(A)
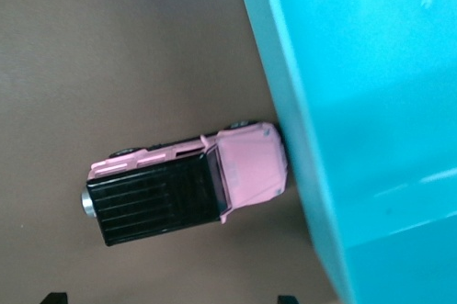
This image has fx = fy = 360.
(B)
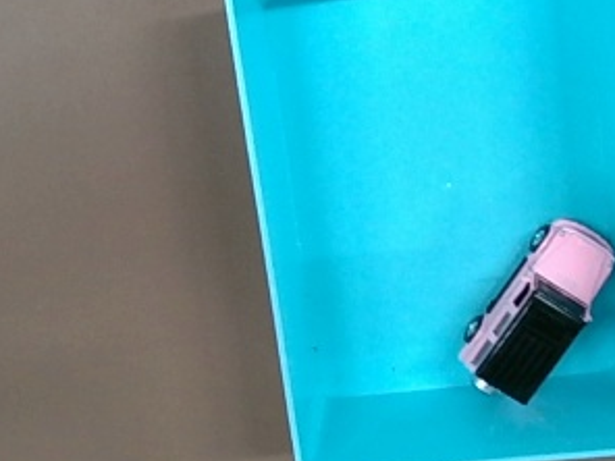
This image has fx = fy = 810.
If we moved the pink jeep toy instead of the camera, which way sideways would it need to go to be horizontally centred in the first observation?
Right.
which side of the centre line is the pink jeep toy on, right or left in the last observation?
Right.
